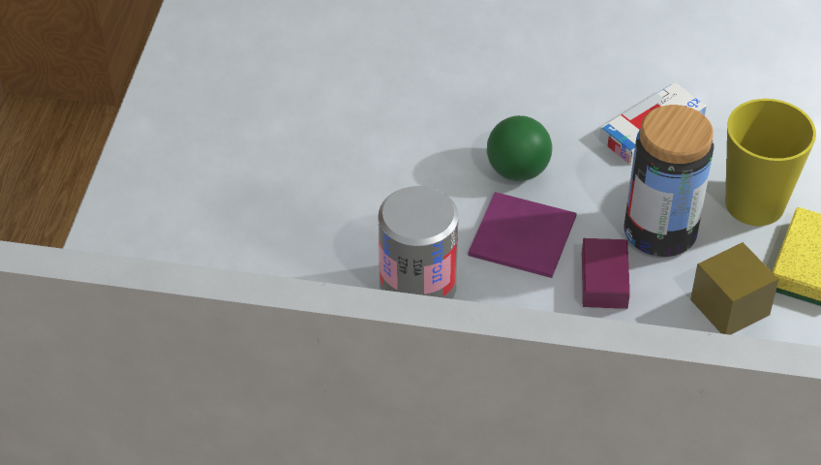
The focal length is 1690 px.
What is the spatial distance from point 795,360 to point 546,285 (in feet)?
2.667

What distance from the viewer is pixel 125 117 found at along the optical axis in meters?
1.790

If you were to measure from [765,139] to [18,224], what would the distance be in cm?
155.6

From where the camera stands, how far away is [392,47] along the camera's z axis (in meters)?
1.863

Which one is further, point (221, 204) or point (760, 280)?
point (221, 204)

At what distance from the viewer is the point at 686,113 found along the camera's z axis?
158.3 cm

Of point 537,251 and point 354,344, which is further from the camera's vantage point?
point 537,251

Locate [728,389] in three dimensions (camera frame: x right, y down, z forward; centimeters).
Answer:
(15.8, 7.8, 83.5)

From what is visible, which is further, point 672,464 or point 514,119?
point 514,119

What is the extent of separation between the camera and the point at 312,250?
166.5 cm

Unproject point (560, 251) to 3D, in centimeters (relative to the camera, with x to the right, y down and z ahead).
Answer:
(14.7, 1.9, 165.6)

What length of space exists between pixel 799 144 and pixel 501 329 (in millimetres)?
897

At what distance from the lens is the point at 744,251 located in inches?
62.68

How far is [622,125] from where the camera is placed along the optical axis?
5.749ft

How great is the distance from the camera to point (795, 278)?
160.8cm

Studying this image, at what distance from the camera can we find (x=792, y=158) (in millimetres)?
1600

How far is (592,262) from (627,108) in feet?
0.806
